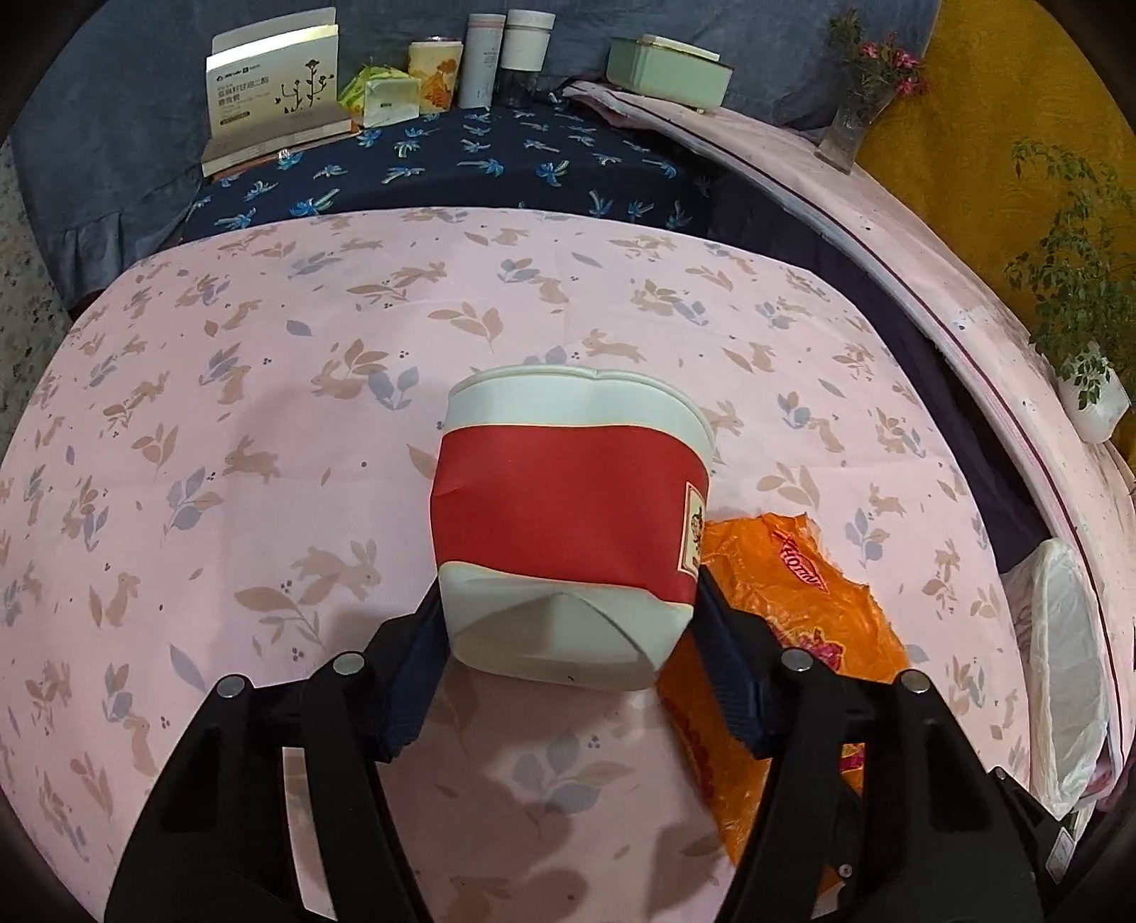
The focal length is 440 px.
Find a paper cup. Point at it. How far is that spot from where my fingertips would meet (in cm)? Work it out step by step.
Where the fingertips would meet: at (568, 574), depth ≈ 13.1 cm
Paper cup: at (572, 526), depth ≈ 10.1 cm
Ahead = object depth - fingertip depth = 10.1 - 13.1 = -3.0 cm
Right of the fingertips ≈ 0.1 cm
Down from the fingertips ≈ -1.9 cm
Distance = √(ahead² + right² + down²) = √((-3.0)² + 0.1² + (-1.9)²) = 3.6 cm
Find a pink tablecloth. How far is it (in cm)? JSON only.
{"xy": [285, 427], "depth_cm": 14.4}
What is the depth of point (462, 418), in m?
0.13
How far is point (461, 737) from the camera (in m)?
0.10
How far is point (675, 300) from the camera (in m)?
0.23
